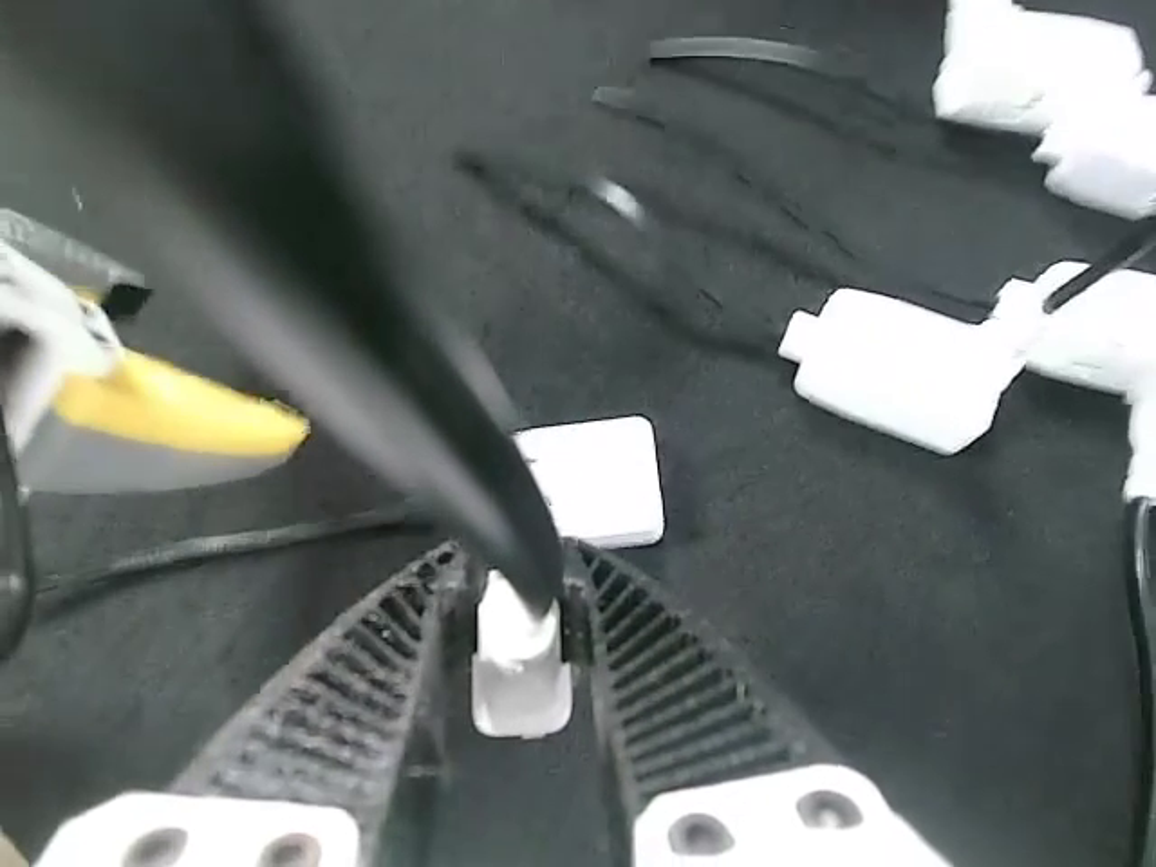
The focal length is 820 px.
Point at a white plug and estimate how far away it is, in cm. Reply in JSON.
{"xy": [521, 683], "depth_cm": 11.8}
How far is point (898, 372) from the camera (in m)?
0.22
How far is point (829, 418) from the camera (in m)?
0.23
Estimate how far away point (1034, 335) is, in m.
0.22
